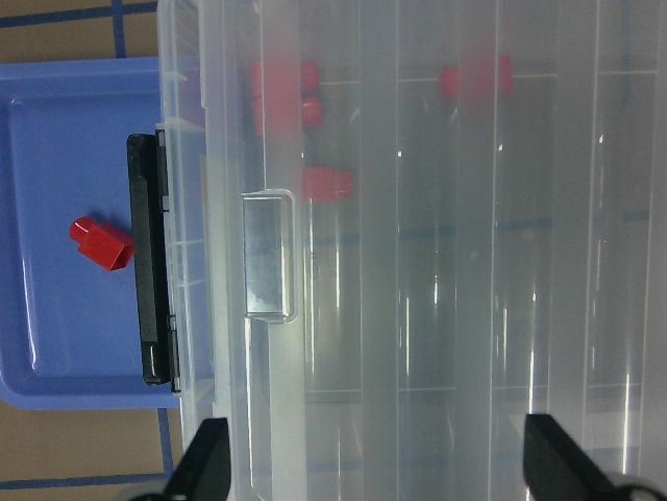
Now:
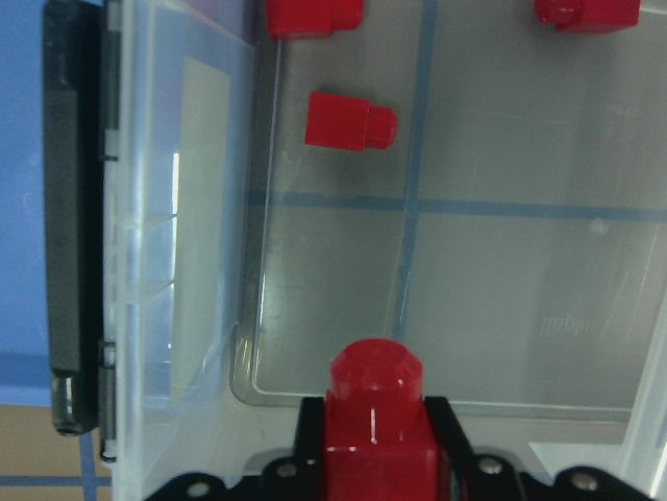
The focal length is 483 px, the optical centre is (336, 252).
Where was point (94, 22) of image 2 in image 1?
[152, 144]
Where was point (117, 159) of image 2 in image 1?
[168, 210]
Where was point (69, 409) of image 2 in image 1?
[152, 367]
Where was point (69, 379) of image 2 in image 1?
[152, 347]
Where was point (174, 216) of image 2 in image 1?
[204, 243]
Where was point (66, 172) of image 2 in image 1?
[143, 224]
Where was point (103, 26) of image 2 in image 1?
[157, 145]
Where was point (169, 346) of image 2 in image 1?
[208, 324]
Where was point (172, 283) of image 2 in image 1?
[207, 284]
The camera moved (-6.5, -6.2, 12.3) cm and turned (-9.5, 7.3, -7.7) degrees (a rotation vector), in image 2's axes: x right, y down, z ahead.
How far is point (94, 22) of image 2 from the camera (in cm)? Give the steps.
Same point in image 1: (152, 144)
Lens distortion: small
Corrected for the turn = (152, 144) rotated by (9.5, -7.3, 7.7) degrees = (88, 15)
Shift in y = 15 - 22 = -7 px, too small to triangulate
Estimated depth: about 17.0 cm
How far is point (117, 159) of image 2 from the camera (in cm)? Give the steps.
Same point in image 1: (168, 210)
Lens distortion: small
Corrected for the turn = (168, 210) rotated by (9.5, -7.3, 7.7) degrees = (102, 94)
Shift in y = 94 - 159 = -65 px
Pixels from centre = 94 - 252 = -158 px
Depth = (focal length * move down - pixels from centre * move ahead) / shift = (483 * (-6.2) - (-158) * 12.3) / (-65) = (-2994.6 - (-1943.4)) / (-65) = -1051.2 / (-65) = 16.2 cm
